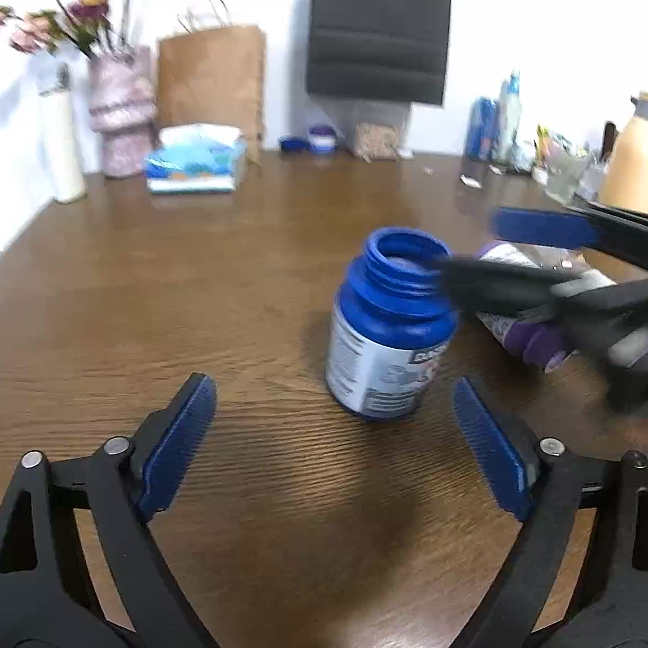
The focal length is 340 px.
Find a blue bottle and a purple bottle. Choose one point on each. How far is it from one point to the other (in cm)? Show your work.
Blue bottle: at (391, 330), depth ≈ 14.5 cm
Purple bottle: at (537, 343), depth ≈ 19.0 cm
Difference across the image ≈ 11.1 cm
Depth difference = 19.0 - 14.5 = 4.5 cm
Straight-line distance = √(difference across the image² + depth difference²) = √(11.1² + 4.5²) = 12.0 cm
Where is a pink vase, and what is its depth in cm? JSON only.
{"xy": [121, 101], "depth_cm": 41.9}
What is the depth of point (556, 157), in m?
0.530
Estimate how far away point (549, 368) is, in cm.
19.7
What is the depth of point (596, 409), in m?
0.187
